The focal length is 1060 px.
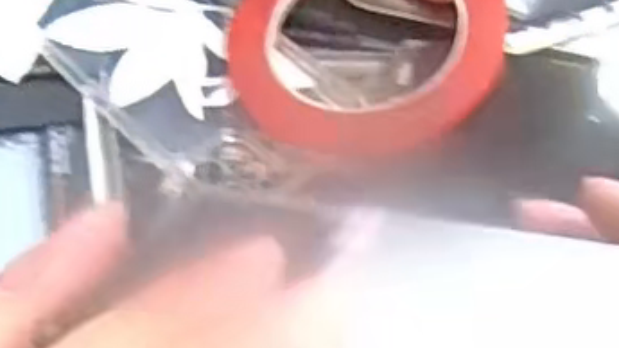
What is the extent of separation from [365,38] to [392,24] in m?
0.01

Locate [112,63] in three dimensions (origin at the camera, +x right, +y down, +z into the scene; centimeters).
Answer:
(-7.9, -4.4, 43.0)

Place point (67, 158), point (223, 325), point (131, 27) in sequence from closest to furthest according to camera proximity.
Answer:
point (223, 325) < point (67, 158) < point (131, 27)

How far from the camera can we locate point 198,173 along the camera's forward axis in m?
0.41

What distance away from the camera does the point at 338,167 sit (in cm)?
41.8

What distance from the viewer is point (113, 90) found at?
42.2 cm

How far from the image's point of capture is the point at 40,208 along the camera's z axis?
38.9 centimetres

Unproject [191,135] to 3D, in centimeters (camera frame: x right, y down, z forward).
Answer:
(-4.6, -1.5, 42.1)

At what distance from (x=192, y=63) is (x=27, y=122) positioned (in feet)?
0.23

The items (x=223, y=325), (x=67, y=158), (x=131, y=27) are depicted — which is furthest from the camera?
(x=131, y=27)

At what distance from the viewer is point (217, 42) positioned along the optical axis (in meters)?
0.45

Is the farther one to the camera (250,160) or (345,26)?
(345,26)

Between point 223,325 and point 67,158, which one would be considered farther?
point 67,158

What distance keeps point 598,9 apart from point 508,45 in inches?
1.74

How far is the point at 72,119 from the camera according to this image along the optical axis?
0.41 metres

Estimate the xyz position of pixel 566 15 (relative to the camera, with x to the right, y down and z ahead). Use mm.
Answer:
(109, -67, 444)

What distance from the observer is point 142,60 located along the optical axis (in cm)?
43.5

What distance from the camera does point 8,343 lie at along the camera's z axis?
193 millimetres

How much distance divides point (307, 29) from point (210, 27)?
0.139ft

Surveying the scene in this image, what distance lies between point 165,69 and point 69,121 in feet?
0.15

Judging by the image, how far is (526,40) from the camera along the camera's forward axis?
439 millimetres

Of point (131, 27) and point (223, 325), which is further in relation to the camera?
point (131, 27)

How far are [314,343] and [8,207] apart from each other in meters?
0.23
